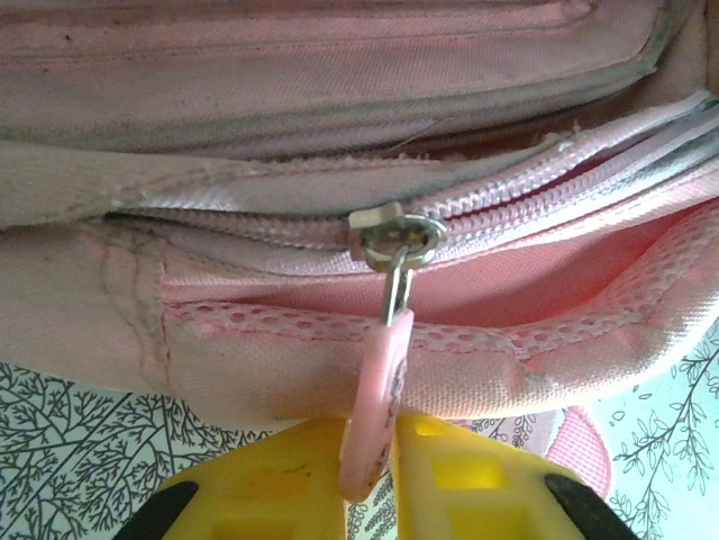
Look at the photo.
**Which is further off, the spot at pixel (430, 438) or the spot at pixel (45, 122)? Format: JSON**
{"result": "spot at pixel (45, 122)"}

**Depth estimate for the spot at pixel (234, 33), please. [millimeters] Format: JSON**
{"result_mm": 112}

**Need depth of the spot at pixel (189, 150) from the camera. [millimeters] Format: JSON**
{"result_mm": 109}

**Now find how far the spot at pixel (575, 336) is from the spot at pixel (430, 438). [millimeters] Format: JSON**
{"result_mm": 57}

